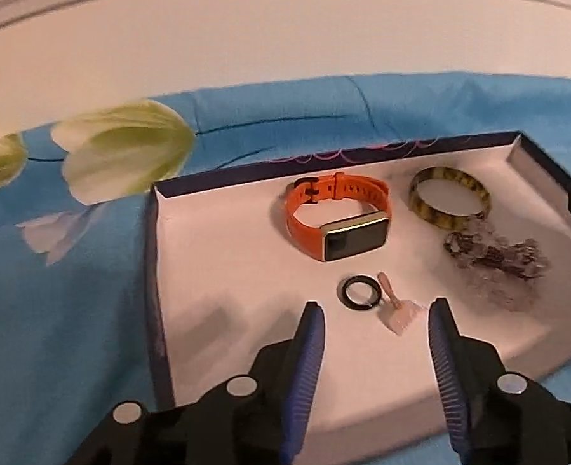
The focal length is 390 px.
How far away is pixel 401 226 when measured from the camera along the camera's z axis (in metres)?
0.248

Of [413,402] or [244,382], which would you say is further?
[413,402]

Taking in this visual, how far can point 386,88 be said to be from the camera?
1.045ft

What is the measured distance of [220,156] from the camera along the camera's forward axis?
1.052 feet

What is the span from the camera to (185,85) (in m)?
0.298

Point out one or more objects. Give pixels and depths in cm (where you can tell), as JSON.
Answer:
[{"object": "tortoiseshell bangle", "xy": [450, 200]}, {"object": "shallow box", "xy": [541, 210], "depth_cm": 25.6}, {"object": "blue flowered cloth", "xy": [23, 343]}, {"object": "pale pink charm", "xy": [397, 311], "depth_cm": 19.8}, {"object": "small dark ring", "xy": [361, 293]}]

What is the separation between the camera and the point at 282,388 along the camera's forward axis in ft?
0.271

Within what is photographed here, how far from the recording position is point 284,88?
308 mm

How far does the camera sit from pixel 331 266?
227 millimetres

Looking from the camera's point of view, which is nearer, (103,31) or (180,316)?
(180,316)

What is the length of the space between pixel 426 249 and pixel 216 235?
13.2 centimetres

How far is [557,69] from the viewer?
353mm

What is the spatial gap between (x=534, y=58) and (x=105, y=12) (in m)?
0.430

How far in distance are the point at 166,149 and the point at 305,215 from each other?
0.136 metres

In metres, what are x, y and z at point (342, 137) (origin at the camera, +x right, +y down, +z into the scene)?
(0.048, -0.081, 0.327)

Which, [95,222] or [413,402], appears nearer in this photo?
[413,402]

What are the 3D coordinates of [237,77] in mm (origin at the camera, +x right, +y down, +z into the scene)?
(-44, -125, 303)

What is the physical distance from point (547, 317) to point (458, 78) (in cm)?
24.9
